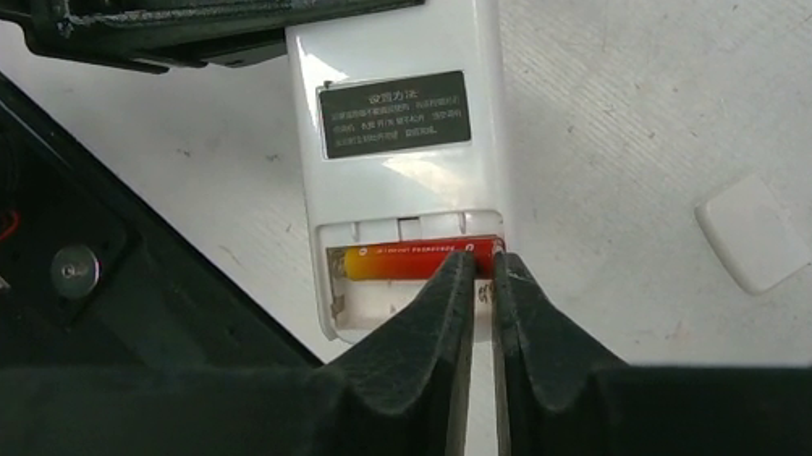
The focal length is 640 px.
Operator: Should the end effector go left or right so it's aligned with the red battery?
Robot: left
